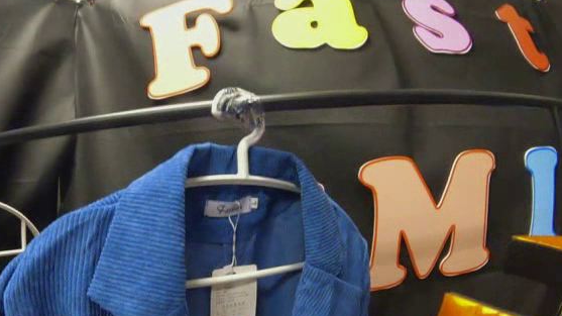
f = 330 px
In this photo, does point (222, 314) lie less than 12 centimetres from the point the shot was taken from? no
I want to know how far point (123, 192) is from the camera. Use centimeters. 19.5 centimetres
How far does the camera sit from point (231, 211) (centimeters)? 26.6 centimetres
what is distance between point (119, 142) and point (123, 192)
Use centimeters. 61.6 centimetres
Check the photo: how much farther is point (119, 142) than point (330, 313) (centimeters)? 48.0 centimetres
